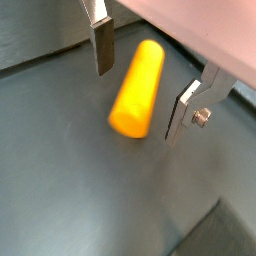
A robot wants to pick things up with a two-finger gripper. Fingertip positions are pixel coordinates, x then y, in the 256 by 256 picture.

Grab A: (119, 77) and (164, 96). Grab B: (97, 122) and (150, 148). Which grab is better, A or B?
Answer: A

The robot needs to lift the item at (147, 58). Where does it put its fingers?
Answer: [[116, 81], [165, 100]]

